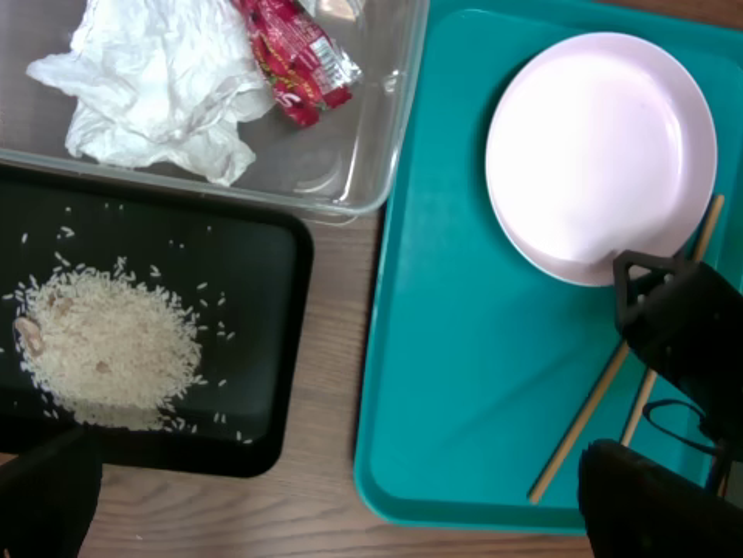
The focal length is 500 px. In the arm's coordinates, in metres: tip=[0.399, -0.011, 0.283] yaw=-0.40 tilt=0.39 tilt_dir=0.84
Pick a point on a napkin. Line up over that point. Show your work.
Napkin: at (161, 86)
Spot straight below the gripper: (289, 293)
Error right in the picture: about -0.086 m
Error up in the picture: about 0.141 m
Picture right, in the arm's axes = (cos(yaw), sin(yaw)) = (cos(-0.40), sin(-0.40)) = (0.921, -0.389)
Picture up, in the arm's axes = (-sin(yaw), cos(yaw)) = (0.389, 0.921)
Move = error right * picture right + error up * picture up = -0.086 * (0.921, -0.389) + 0.141 * (0.389, 0.921) = (-0.024, 0.163) m
New position = tip + move = (0.399, -0.011) + (-0.024, 0.163) = (0.375, 0.152) m
Length of the move = sqrt((-0.024)^2 + 0.163^2) = 0.165 m
Lined up already (within 0.02 m)? 0.165 >= 0.02, so no
